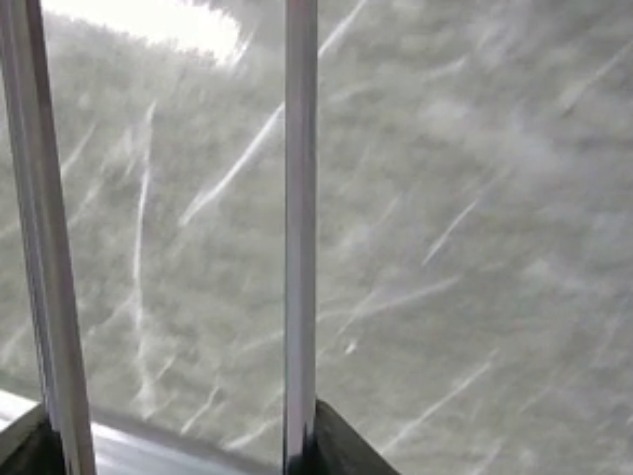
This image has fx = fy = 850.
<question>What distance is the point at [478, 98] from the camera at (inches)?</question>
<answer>~12in.</answer>
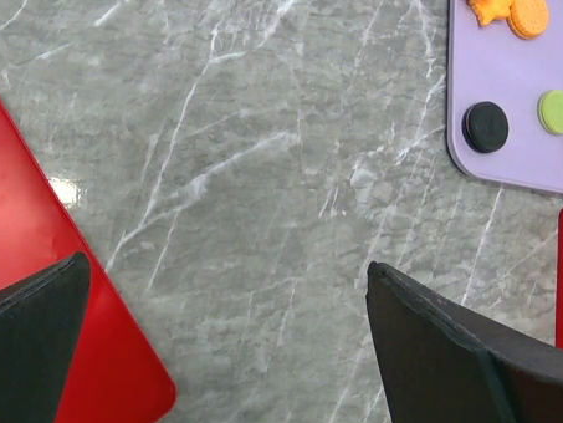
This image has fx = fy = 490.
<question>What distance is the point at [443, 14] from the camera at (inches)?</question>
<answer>~18in.</answer>
